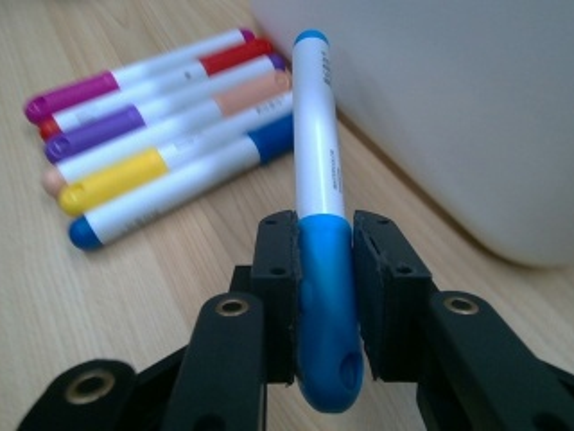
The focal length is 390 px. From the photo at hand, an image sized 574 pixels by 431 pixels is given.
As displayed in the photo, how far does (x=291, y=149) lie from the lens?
20.5 cm

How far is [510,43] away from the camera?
113mm

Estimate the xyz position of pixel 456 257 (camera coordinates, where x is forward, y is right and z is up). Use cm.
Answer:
(17.4, 7.6, -1.9)

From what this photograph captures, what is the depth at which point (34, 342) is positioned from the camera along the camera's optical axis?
147 millimetres

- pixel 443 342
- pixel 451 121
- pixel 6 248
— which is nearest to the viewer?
pixel 443 342

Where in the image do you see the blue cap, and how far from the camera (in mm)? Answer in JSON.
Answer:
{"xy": [325, 304], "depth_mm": 90}

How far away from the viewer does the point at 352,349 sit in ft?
0.28

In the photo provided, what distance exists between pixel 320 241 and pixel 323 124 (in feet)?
0.18

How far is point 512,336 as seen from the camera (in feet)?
0.20

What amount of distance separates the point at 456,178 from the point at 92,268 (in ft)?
0.51

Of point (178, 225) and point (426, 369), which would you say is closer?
point (426, 369)

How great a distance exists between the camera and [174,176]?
6.91 inches

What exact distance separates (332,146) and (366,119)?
0.217 feet

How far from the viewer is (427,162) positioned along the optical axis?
17.0 centimetres

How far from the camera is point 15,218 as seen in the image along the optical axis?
0.18 meters

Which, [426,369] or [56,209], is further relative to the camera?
[56,209]

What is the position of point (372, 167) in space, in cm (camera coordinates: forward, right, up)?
(20.1, 4.4, 2.5)

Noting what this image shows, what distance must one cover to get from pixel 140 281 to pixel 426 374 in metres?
0.12
